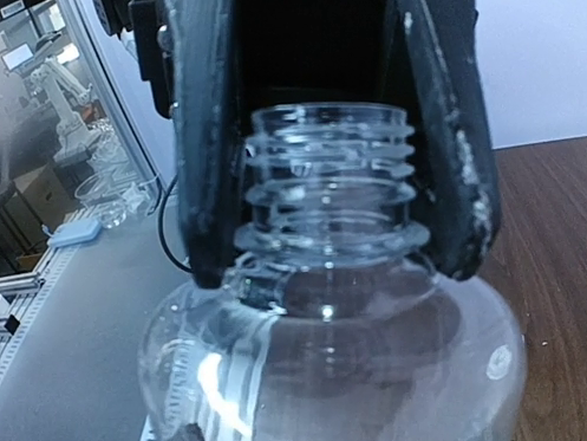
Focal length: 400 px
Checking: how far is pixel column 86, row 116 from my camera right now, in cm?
119.2
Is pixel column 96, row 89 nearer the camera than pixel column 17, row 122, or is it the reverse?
pixel column 96, row 89
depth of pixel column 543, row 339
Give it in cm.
32.1
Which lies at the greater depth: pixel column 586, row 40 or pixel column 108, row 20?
pixel column 586, row 40
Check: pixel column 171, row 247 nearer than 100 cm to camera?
yes
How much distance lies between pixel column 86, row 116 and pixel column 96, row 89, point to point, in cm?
65.0
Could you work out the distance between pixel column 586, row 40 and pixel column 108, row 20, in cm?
70.5
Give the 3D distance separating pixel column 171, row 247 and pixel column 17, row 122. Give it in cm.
342.5
